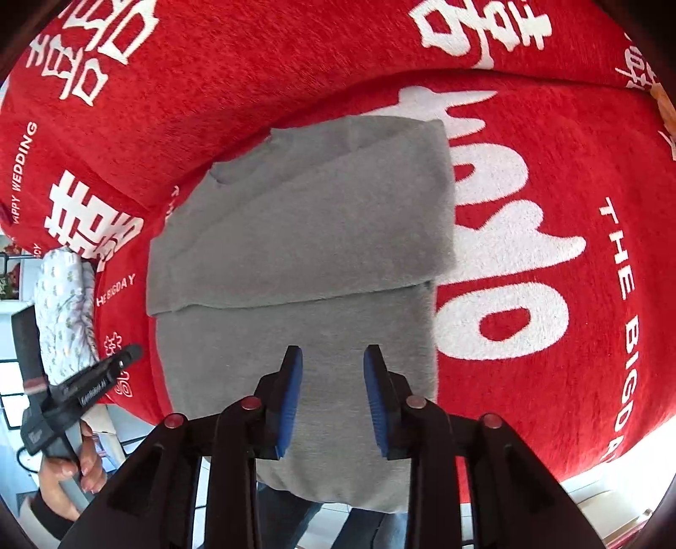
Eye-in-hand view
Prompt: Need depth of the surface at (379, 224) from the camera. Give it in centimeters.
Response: 22.5

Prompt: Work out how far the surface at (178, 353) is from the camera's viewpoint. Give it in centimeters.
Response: 33.1

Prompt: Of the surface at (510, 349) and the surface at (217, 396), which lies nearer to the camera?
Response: surface at (510, 349)

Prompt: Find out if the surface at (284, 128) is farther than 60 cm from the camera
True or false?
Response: false

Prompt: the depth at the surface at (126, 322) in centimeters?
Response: 46.7

